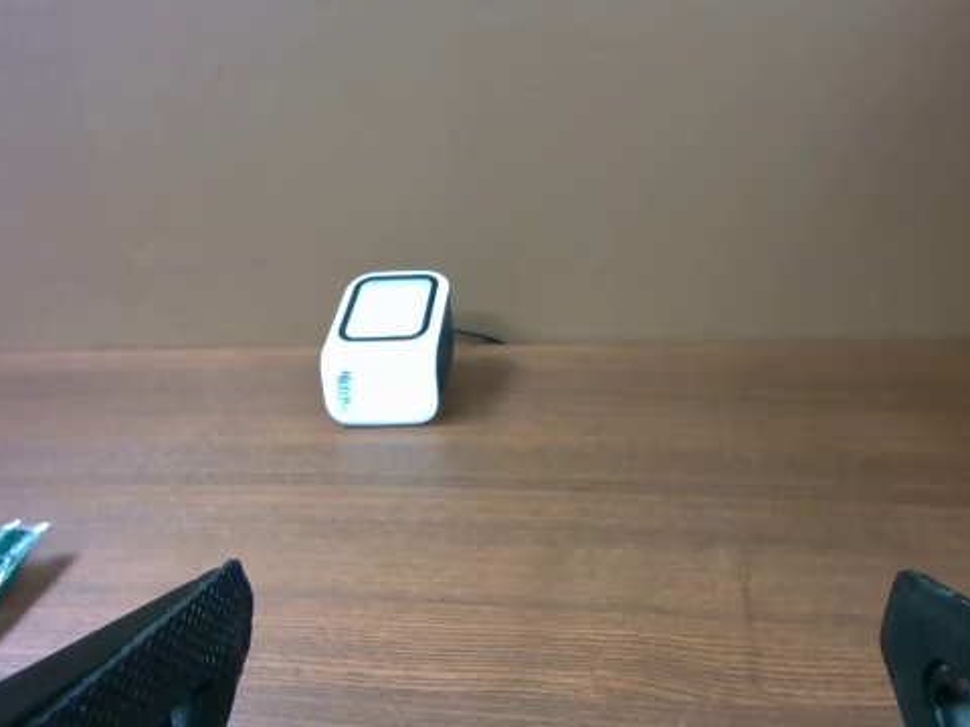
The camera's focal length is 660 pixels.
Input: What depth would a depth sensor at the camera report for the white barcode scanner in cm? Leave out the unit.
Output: 49.3
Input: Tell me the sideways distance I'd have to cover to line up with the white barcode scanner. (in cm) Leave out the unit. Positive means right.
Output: -13.9
